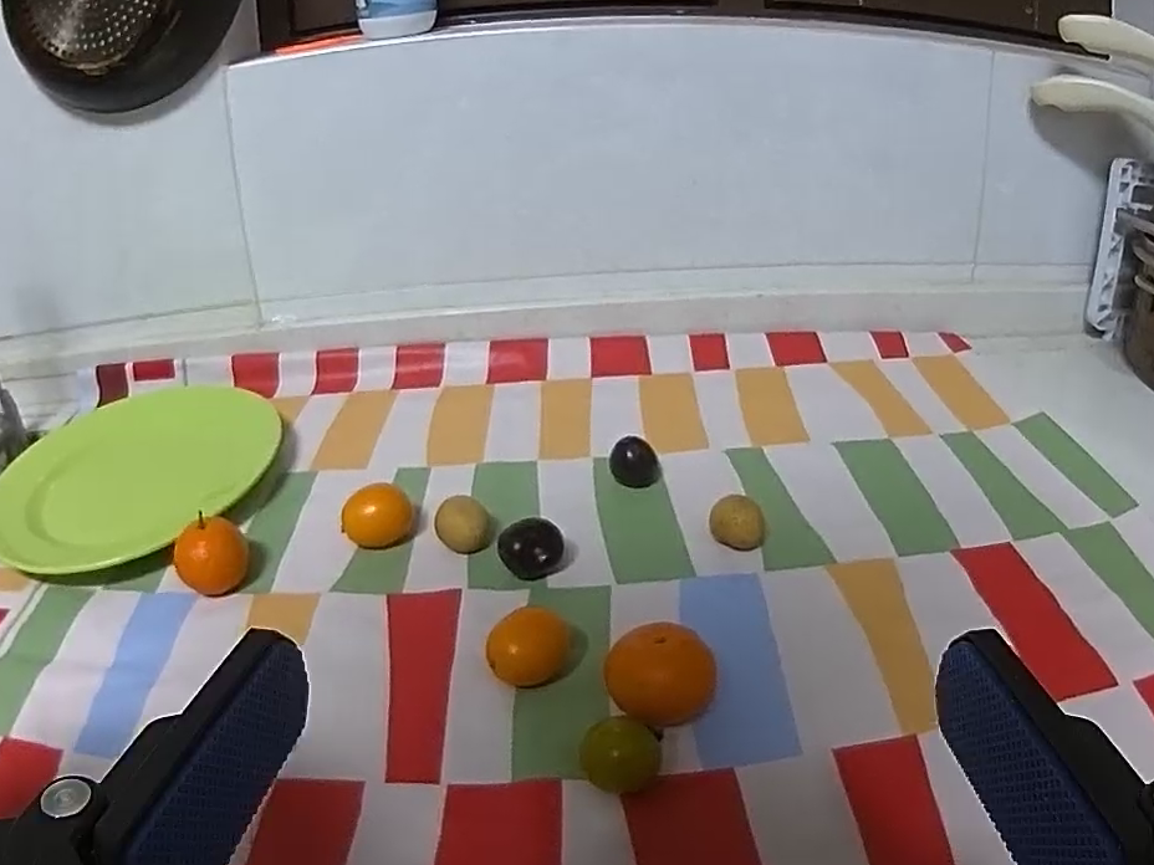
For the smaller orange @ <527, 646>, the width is 3.4 centimeters.
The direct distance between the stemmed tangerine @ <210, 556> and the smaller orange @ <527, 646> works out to 16.8 centimeters.
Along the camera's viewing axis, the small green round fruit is 24.0 centimeters out.
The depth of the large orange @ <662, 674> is 26.3 centimeters.
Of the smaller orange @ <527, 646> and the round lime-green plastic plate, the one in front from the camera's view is the smaller orange.
